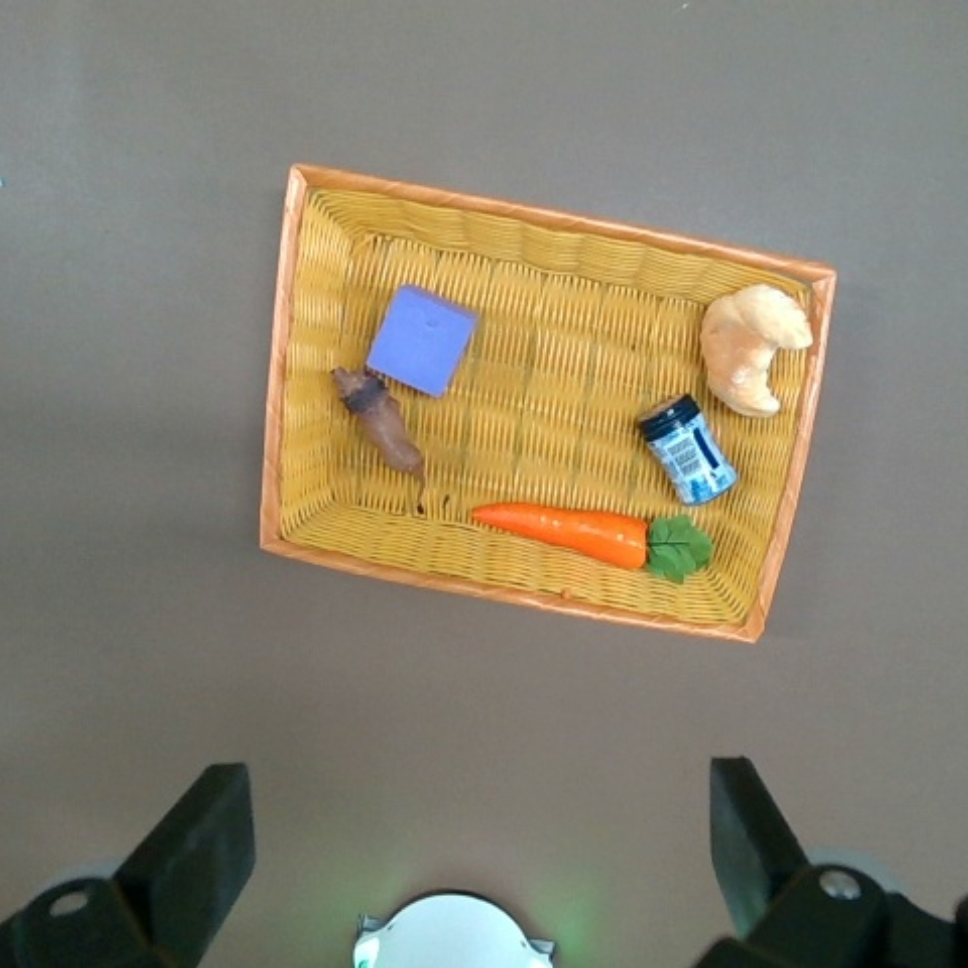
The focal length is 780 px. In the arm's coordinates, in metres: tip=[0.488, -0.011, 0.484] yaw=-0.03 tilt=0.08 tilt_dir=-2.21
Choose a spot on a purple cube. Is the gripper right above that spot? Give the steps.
Purple cube: at (424, 331)
Going straight down, the gripper lands at: (544, 452)
Gap right in the picture ≈ -0.082 m
Gap up in the picture ≈ 0.097 m
Picture right, in the arm's axes = (cos(yaw), sin(yaw)) = (cos(-0.03), sin(-0.03)) = (1.000, -0.030)
Picture up, in the arm's axes = (-sin(yaw), cos(yaw)) = (0.030, 1.000)
Move = gap right × picture right + gap up × picture up = -0.082 × (1.000, -0.030) + 0.097 × (0.030, 1.000) = (-0.079, 0.099) m
Target = tip + move = (0.488, -0.011) + (-0.079, 0.099) = (0.409, 0.088) m
Distance to move = √((-0.079)² + 0.099²) = 0.127 m
Lined up (within 0.02 m)? 0.127 ≥ 0.02, so no
